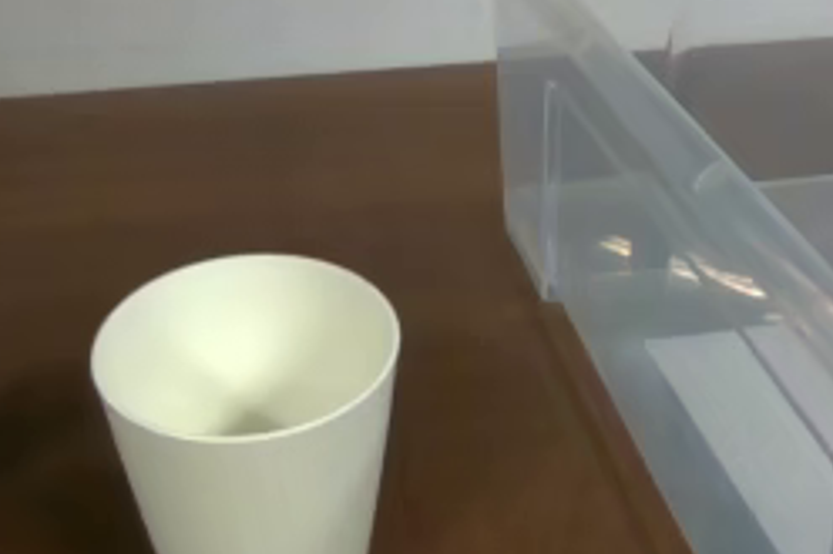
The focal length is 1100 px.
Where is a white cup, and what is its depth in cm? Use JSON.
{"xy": [243, 350], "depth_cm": 31.4}
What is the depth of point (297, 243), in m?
0.473
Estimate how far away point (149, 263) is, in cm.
46.4
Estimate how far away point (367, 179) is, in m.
0.522
